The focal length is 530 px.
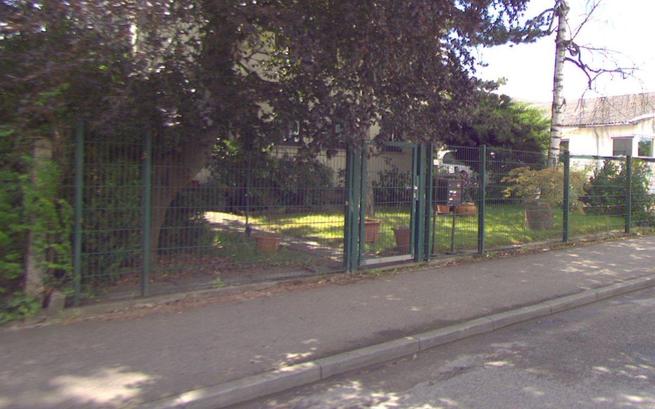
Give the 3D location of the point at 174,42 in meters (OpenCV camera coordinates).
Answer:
(-1.37, -1.42, 4.92)

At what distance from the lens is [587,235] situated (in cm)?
1011

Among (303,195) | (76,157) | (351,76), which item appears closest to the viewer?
(76,157)

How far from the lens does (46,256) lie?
5.88 meters

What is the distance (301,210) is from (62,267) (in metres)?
8.48

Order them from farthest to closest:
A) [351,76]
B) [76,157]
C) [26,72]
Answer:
[351,76] → [76,157] → [26,72]

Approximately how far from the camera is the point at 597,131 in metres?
27.0

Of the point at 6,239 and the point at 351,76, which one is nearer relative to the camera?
the point at 6,239

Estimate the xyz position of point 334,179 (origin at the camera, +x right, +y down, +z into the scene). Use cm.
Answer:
(27, -80, 1777)

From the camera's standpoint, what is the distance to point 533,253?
8.40 metres

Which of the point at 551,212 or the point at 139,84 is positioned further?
the point at 551,212

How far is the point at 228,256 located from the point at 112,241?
1.36m

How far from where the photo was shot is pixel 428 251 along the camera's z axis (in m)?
7.59

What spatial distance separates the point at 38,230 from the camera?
4.94 metres

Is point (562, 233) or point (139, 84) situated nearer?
point (139, 84)

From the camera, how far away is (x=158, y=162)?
6543 mm

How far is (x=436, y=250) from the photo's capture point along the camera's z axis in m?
8.18

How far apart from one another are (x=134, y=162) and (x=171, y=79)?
4.50ft

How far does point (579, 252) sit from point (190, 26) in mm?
7118

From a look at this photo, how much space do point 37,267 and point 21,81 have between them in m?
1.58

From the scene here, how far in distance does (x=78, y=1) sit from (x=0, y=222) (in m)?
2.03

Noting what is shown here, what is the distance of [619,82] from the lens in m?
12.7

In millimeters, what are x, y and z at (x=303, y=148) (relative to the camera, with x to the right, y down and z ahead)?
(-317, -733, 7297)
